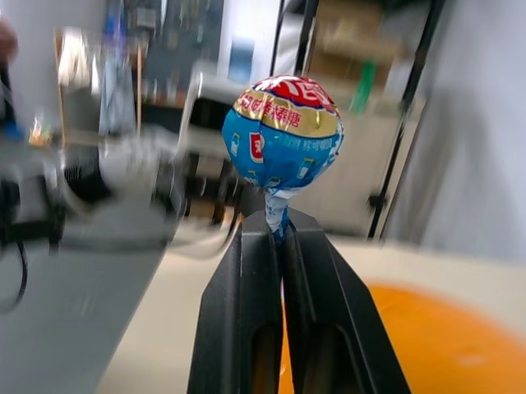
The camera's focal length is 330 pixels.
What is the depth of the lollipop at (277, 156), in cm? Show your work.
Real span ≈ 2.9 cm
Edges: (241, 177), (341, 121)
Span in the image = sqrt((341 - 241)^2 + (177 - 121)^2) = 115 px
Depth = focal length * real span / span in the image = 330 * 2.9 / 115 = 8.3 cm
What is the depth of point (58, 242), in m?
0.322
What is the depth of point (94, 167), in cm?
31.5
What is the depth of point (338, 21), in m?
1.006
